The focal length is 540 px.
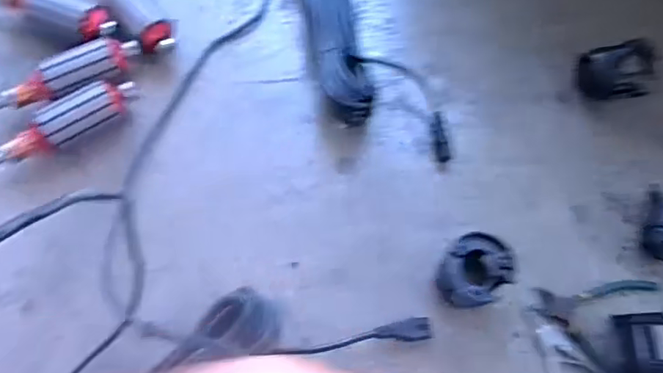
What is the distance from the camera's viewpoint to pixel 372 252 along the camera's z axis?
2.056 feet

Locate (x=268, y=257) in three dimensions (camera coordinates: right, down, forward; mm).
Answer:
(-74, 82, 630)

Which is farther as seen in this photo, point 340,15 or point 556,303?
point 340,15

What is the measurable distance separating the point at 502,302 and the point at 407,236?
13.2 cm

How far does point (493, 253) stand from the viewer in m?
0.572

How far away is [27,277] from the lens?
59.3 cm

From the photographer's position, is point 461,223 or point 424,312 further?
point 461,223

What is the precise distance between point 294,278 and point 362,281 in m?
0.078

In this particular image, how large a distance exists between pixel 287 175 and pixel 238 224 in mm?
82

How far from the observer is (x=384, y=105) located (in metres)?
0.701

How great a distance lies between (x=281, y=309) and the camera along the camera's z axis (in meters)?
0.599

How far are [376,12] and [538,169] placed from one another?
311mm

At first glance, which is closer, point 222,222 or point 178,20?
point 222,222

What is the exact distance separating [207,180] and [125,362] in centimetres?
22.0

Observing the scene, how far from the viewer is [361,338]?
1.911 ft

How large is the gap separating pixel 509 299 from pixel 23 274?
54.4 centimetres

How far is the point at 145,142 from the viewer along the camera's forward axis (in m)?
0.652

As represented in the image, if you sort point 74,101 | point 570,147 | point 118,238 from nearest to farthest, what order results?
point 118,238 < point 74,101 < point 570,147

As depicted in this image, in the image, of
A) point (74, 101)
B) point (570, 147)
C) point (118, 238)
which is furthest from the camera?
point (570, 147)

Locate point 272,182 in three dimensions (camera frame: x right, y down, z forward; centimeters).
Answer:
(-7.2, -0.5, 65.9)

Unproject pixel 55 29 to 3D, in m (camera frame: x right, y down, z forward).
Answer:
(-0.342, -0.195, 0.673)

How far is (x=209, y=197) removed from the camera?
648mm

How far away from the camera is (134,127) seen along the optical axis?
65.3 centimetres
